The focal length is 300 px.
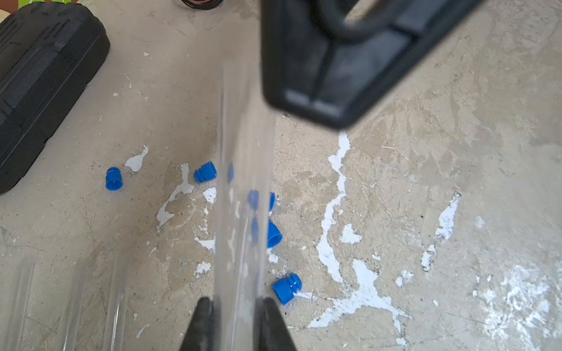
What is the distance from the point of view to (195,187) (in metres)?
0.295

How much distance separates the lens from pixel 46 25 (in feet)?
1.085

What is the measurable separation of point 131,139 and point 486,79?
0.374 m

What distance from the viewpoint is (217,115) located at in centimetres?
33.1

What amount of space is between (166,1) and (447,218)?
455 mm

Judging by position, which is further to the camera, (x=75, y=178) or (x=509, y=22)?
(x=509, y=22)

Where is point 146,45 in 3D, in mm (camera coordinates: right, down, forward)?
(-192, -173, 395)

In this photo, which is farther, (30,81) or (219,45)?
(219,45)

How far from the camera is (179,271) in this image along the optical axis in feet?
0.861

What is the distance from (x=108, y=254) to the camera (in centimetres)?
27.2

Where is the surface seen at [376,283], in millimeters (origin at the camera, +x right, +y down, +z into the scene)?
(69, 75, 251)

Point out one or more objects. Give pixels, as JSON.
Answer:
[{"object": "test tube", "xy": [242, 160]}]

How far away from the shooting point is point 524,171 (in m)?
0.281

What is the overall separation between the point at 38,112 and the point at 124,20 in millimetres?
204

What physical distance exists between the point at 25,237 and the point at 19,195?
0.181ft

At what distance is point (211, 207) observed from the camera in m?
0.285

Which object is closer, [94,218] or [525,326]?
[525,326]

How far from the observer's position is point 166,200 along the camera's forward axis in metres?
0.292
